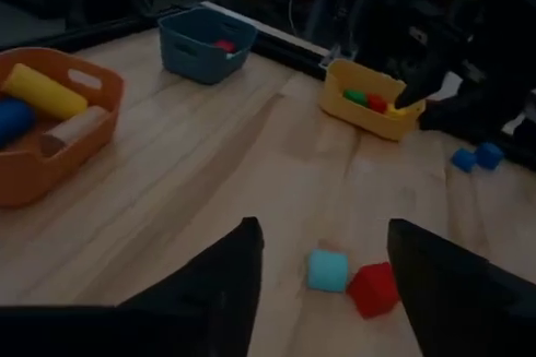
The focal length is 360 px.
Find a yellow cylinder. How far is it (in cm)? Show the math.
Pixel: (28, 85)
Edge pixels: (38, 108), (52, 80)
Size in pixels = sqrt((52 - 38)^2 + (108 - 80)^2) = 31 px
Real size ≈ 2.8 cm
Distance from the camera = focal length * real size / size in pixels = 360 * 2.8 / 31 = 32.5 cm
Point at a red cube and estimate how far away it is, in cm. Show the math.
Pixel: (372, 290)
Edge pixels: (365, 265), (377, 314)
Size in pixels = sqrt((377 - 365)^2 + (314 - 265)^2) = 50 px
Real size ≈ 3.7 cm
Distance from the camera = focal length * real size / size in pixels = 360 * 3.7 / 50 = 26.6 cm
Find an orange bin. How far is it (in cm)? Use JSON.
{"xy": [4, 178], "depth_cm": 24.0}
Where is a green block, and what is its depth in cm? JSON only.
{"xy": [357, 96], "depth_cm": 54.0}
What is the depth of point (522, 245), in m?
0.424
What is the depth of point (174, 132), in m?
0.388
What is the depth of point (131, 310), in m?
0.036
